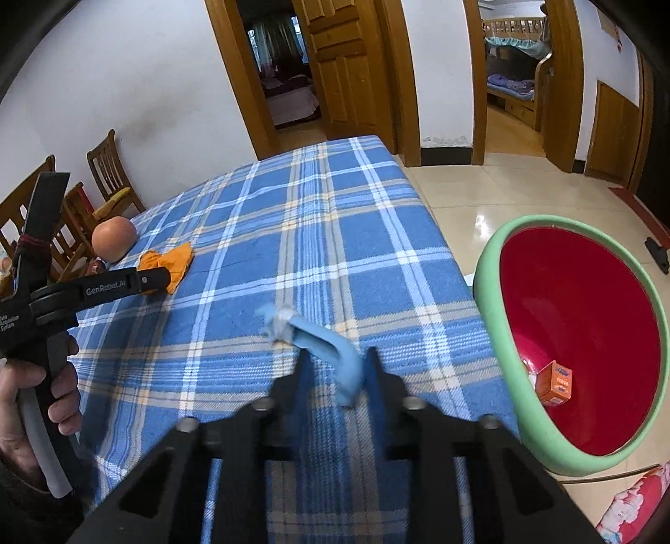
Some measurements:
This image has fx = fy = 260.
Input: In this picture, how far from the camera is the spot at <537, 216>?
Output: 0.190 m
Input: is the spot at <293, 355> further away than 0.2 m from cam
Output: nope
Input: Which sits further from the lens, the spot at <396, 363> or the spot at <399, 129>?
Output: the spot at <399, 129>
Input: What distance is the spot at <492, 342> from the camera at?
Output: 0.124 m
Input: From where this photo was taken, how far away is the spot at <236, 253>?
Output: 0.213 m
